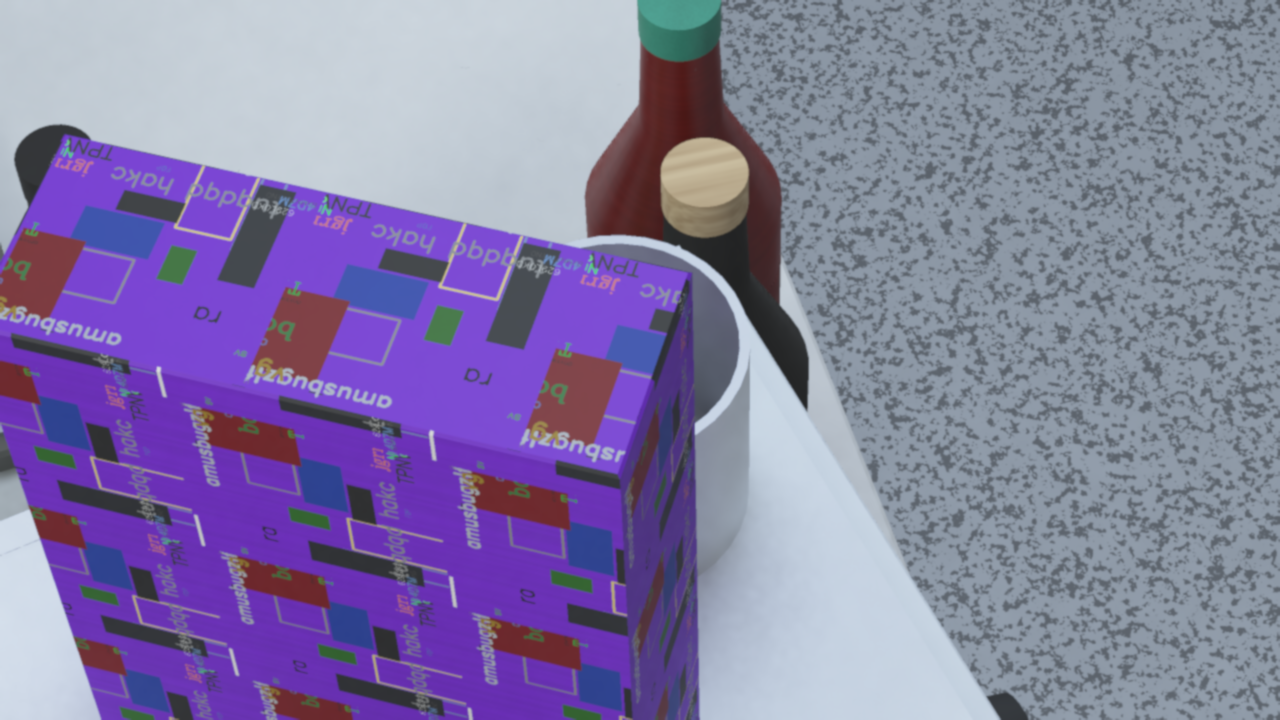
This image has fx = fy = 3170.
Does the gap between the lens and the spot at column 745, row 92 exceed 2 m?
A: No B: Yes
B
How far are the spot at column 1167, row 19 and the spot at column 329, row 259 from each other?
A: 3.26 m B: 1.73 m
B
Please tell me the depth of the spot at column 778, row 299 as seen from the camera.
A: 0.40 m B: 2.25 m C: 0.71 m D: 1.26 m
D
Can you see whether the spot at column 158, row 637 or the spot at column 822, row 149 is farther from the camera?
A: the spot at column 822, row 149 B: the spot at column 158, row 637
A
For the spot at column 329, row 259 and the spot at column 1167, row 19, which is farther from the camera?
A: the spot at column 1167, row 19 B: the spot at column 329, row 259
A
Where along the depth axis is the spot at column 681, row 28, counting from the camera?
A: 0.40 m B: 0.67 m C: 1.12 m
C
